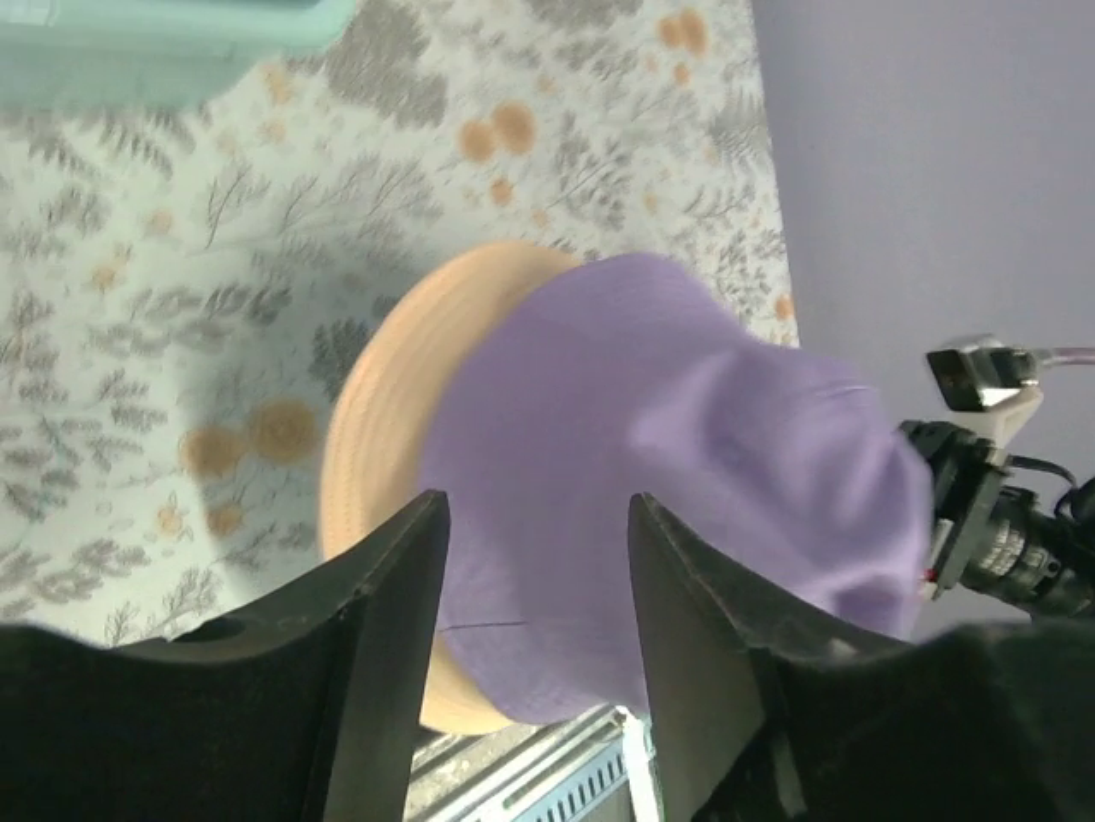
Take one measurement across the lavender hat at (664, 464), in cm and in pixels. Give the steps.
Actual size ≈ 23.9 cm
Edges: (320, 511), (898, 433)
Size in pixels = √((898 - 320)² + (511 - 433)²) = 583 px
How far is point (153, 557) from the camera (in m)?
0.342
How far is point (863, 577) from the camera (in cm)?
21.4
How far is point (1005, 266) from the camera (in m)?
0.657
